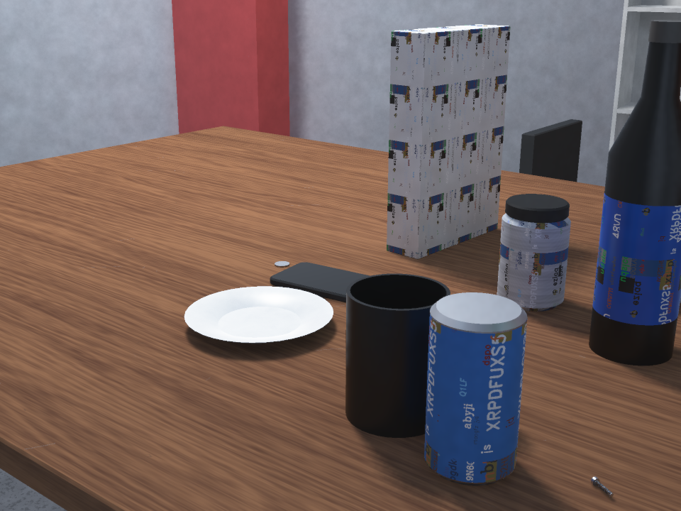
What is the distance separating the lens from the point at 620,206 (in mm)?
755

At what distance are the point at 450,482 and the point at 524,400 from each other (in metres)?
0.14

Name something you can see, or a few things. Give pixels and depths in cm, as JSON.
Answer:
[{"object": "plate", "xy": [258, 314], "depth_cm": 88.7}, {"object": "jar", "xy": [534, 251], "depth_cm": 88.2}]

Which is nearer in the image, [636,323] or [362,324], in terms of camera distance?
[362,324]

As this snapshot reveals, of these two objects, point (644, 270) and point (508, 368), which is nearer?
point (508, 368)

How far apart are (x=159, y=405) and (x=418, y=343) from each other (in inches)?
8.89

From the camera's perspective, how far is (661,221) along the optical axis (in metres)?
0.74

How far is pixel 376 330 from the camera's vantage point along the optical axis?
25.16 inches

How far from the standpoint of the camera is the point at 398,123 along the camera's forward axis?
1.04 meters

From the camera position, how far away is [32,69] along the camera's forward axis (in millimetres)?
3320

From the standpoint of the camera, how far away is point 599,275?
2.599ft

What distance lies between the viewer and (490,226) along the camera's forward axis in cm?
118.2

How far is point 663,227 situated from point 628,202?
36mm

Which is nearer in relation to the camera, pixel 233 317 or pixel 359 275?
pixel 233 317

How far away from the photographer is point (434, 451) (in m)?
0.61

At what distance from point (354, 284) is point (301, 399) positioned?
0.11m

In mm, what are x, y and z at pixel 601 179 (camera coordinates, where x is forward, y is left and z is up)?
(4097, -1241, 362)

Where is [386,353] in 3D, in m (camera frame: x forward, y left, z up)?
(0.642, -0.034, -0.073)
